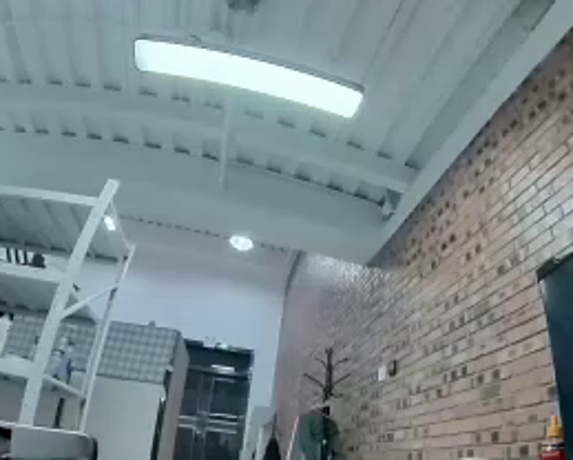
Q: What's the distance to the spot at pixel (350, 213) from the camera position? Round it.
A: The depth is 2.7 m.
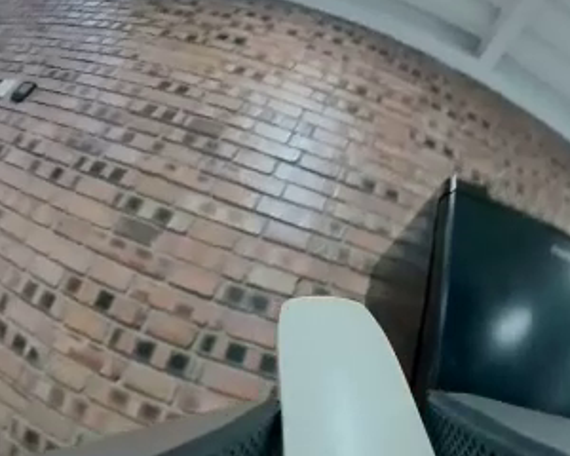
Q: What's the distance to the spot at pixel (358, 56) from the camera position? Round it.
A: The depth is 1.2 m.
